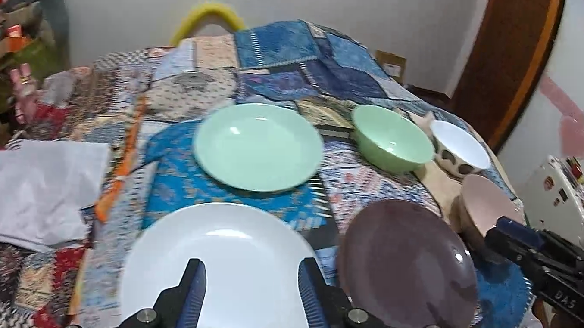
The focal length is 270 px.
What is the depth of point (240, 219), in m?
0.280
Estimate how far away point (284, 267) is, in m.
0.255
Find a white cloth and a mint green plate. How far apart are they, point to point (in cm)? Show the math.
White cloth: at (33, 190), depth ≈ 45.5 cm
Mint green plate: at (254, 146), depth ≈ 37.2 cm
Gap in the image plane ≈ 51.1 cm
Depth gap = 45.5 - 37.2 = 8.3 cm
Straight-line distance = √(gap in the image plane² + depth gap²) = √(51.1² + 8.3²) = 51.8 cm
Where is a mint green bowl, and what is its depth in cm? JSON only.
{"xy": [390, 141], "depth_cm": 39.7}
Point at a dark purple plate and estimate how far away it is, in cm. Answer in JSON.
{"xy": [404, 267], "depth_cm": 24.7}
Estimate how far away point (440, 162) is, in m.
0.375
